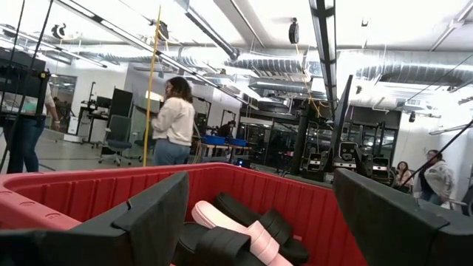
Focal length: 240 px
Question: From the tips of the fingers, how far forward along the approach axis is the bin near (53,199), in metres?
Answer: 0.140 m

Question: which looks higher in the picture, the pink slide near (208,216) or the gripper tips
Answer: the gripper tips

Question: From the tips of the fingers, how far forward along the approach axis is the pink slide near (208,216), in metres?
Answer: 0.307 m

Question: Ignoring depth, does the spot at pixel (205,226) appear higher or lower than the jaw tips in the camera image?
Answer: lower

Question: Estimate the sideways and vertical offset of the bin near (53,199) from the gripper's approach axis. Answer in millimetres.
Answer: 230 mm left and 112 mm down

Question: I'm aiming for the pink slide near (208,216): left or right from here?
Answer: left

